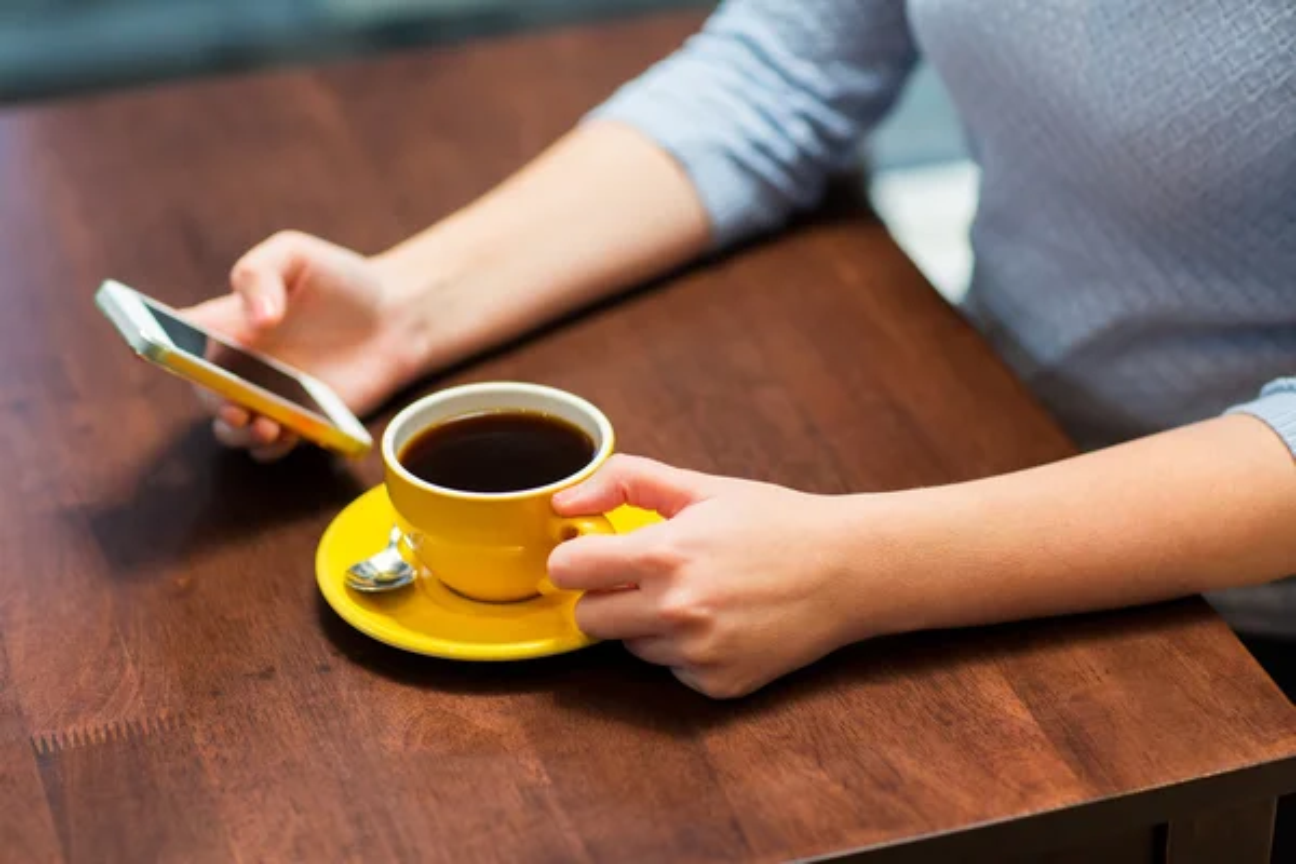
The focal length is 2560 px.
Input: How wide is the yellow coffee cup, for grasping purposes (cm)?
Output: 9.4
Input: What is the distance between the camera and the smartphone (cm)?
Output: 109.4
Input: How far is the yellow coffee cup from where the picture was taken (cm)?
Output: 98.6
